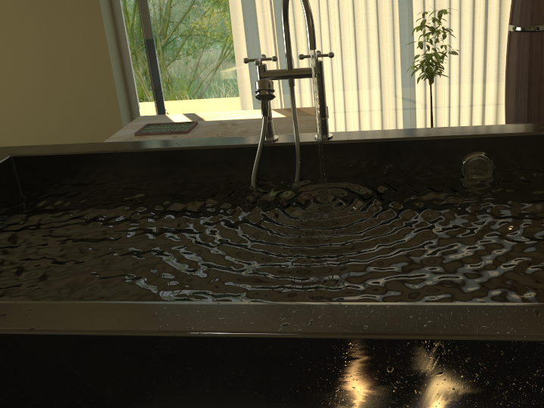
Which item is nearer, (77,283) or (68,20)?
(77,283)

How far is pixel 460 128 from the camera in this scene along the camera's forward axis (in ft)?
6.24

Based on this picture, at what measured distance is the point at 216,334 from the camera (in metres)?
1.05

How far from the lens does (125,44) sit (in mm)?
4418

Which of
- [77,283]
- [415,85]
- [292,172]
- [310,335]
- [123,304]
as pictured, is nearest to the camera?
[310,335]

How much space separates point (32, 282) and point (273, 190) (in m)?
0.69

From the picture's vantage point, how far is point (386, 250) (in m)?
1.50

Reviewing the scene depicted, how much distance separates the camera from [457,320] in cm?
101

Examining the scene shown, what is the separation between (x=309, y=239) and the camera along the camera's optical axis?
1.58 meters

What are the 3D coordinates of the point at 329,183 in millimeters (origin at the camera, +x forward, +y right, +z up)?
(1916, 164, 60)

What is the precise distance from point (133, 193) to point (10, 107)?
297cm

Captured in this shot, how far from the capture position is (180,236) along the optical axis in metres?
1.69

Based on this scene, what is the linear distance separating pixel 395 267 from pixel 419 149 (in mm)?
556

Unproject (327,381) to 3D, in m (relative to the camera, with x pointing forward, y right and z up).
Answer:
(1.05, 0.09, -0.28)

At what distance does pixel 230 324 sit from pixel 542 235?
80 cm

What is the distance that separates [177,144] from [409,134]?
70cm

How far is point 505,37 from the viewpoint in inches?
147

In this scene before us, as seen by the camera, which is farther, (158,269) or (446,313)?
(158,269)

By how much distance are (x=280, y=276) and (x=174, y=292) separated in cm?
23

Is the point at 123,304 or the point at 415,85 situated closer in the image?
the point at 123,304

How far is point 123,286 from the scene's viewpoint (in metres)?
1.47

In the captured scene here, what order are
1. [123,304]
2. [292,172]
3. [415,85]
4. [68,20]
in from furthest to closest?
[68,20], [415,85], [292,172], [123,304]

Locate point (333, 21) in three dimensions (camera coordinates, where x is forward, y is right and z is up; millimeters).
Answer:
(3897, 363, 1074)
